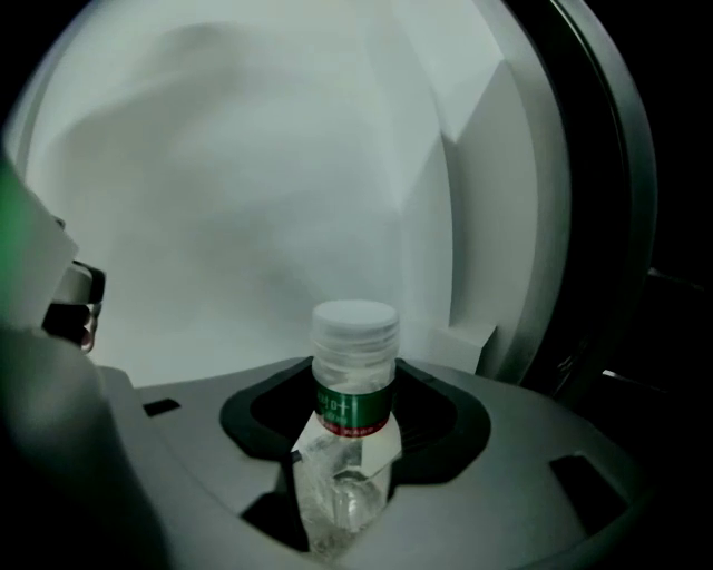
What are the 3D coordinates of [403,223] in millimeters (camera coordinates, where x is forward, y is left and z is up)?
(429, -130, 148)

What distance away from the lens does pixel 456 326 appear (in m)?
0.413

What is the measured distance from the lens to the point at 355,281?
0.406 m

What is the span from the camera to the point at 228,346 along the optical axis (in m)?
0.269

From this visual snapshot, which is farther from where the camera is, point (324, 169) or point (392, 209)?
point (392, 209)

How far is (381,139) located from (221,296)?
20.16 inches

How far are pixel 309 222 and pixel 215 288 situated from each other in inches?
8.43

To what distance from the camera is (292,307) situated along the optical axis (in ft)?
1.085

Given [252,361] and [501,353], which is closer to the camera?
[252,361]

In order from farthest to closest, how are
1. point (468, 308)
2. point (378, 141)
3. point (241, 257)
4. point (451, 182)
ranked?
point (468, 308) → point (378, 141) → point (451, 182) → point (241, 257)

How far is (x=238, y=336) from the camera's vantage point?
0.278 m

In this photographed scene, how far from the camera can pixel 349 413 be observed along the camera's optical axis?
6.7 cm

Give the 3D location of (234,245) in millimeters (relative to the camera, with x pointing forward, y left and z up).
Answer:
(252, 209, 57)

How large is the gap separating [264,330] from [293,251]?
6.66 inches

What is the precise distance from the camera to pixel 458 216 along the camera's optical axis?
0.340m

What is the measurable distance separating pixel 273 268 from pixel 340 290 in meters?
0.155

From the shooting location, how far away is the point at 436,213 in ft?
1.133

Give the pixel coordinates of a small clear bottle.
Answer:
(353, 379)
